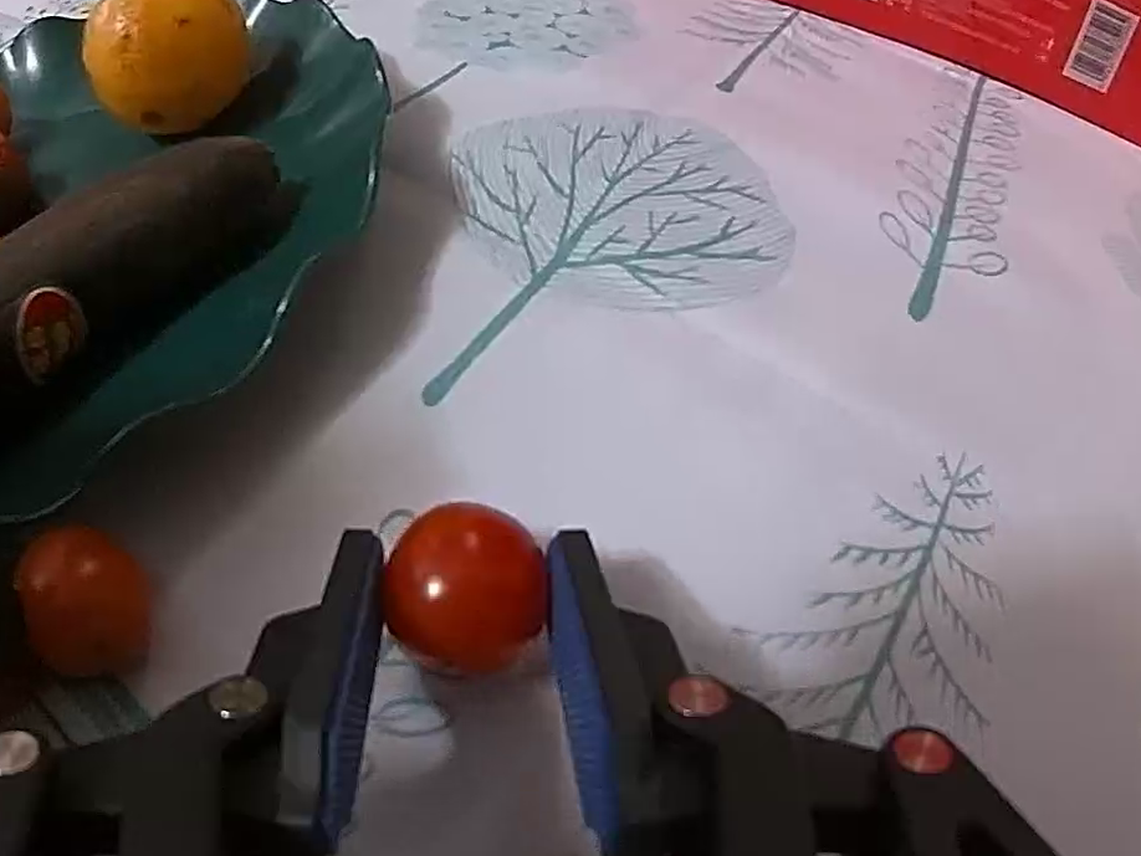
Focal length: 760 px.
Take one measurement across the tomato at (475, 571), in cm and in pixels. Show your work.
True size ≈ 2.6 cm
Endpoints: (431, 660), (504, 514)
Size in the image = √((504 - 431)² + (660 - 514)²) = 163 px
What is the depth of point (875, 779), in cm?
6.5
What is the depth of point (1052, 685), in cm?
10.9
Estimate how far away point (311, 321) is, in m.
0.18
